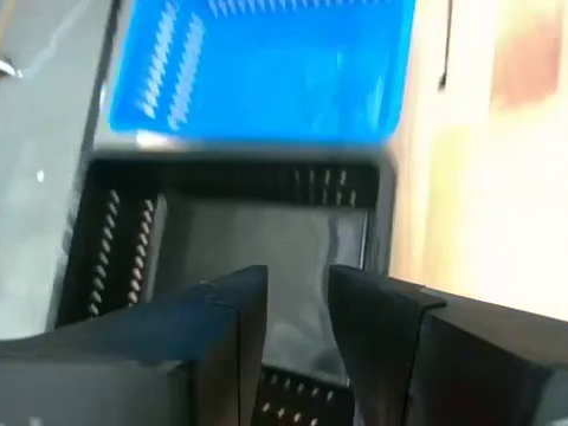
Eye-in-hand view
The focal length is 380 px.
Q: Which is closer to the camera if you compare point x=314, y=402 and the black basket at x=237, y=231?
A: Point x=314, y=402, it seems.
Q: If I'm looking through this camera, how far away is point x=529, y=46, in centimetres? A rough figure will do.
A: Roughly 35 cm.
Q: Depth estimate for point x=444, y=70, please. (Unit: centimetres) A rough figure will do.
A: Roughly 37 cm.
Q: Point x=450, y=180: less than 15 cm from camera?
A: nope
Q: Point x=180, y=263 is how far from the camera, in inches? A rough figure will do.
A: 16 in or so.
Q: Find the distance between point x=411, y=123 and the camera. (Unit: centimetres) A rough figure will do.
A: Estimated at 37 cm.
